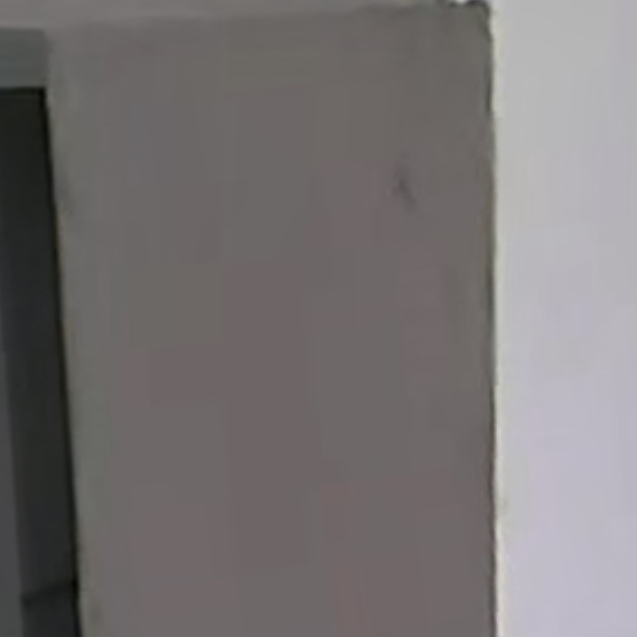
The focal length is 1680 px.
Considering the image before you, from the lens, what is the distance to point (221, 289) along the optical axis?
0.877 m

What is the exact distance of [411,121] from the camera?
791 millimetres

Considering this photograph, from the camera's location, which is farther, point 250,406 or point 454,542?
point 250,406

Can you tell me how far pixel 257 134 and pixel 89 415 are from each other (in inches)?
7.60

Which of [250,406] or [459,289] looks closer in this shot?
[459,289]

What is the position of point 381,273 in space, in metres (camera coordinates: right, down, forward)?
(0.030, -0.021, 0.809)

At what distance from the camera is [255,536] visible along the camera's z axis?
0.887 m

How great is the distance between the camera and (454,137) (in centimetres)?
77.6

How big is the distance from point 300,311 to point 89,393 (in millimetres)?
154

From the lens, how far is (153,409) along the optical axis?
913mm

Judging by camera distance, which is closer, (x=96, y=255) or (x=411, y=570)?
(x=411, y=570)

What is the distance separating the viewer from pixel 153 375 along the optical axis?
90.9 centimetres

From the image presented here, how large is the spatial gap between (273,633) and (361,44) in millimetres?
309

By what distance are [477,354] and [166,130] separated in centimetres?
22.0

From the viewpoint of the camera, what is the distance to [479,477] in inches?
30.85

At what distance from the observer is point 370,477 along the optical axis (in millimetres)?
826

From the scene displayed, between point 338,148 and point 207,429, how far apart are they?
17.3 centimetres

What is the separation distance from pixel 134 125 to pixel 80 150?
0.037 metres

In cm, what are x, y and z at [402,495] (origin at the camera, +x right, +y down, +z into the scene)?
(4.1, 8.6, 81.1)

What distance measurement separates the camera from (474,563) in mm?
787

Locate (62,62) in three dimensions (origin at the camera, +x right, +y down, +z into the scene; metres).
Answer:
(-0.136, -0.135, 0.910)
